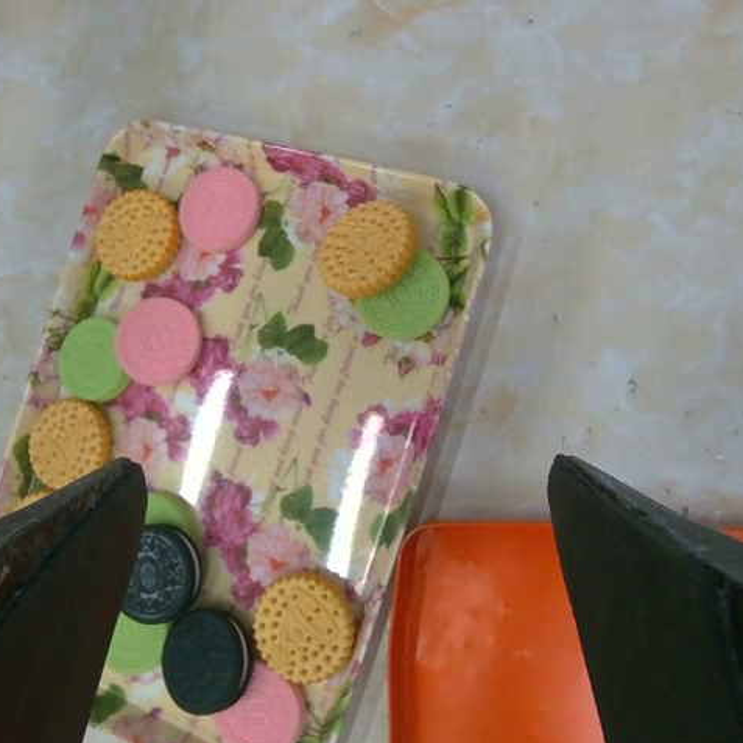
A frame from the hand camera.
Query: Suppose the image is cut down the middle and the two halves trade places. Would the pink cookie seen at (159,335) then sit in the right-hand half?
Result: yes
Query: A stop to keep the pink cookie seen at (159,335) from being dragged toward the gripper should go on which side of the pink cookie seen at (159,335), left or right, in the camera's view?
Result: right
